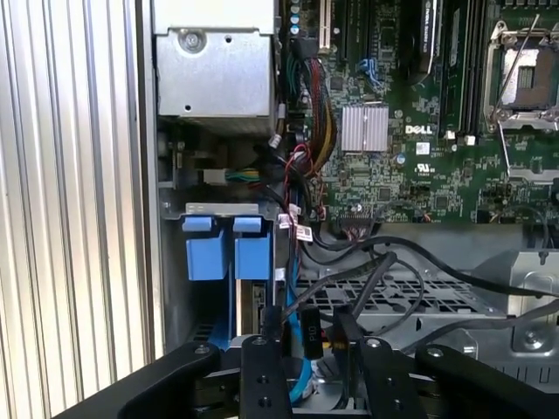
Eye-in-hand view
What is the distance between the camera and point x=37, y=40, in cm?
About 34.0 cm.

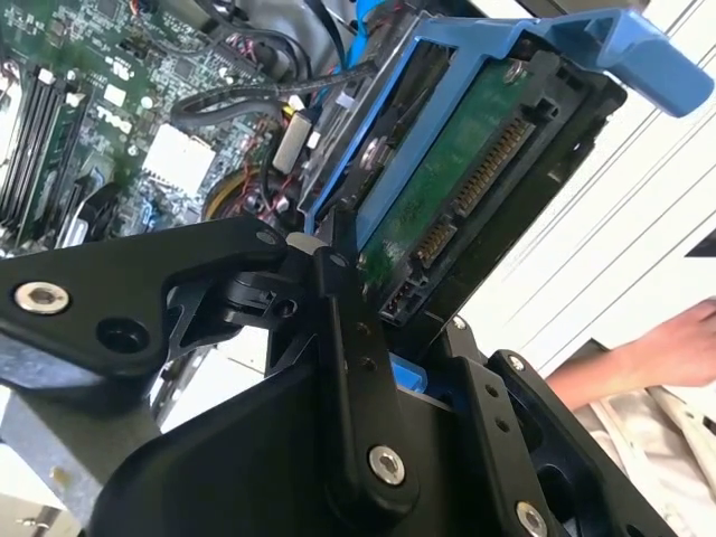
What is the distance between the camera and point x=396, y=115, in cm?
About 17.0 cm.

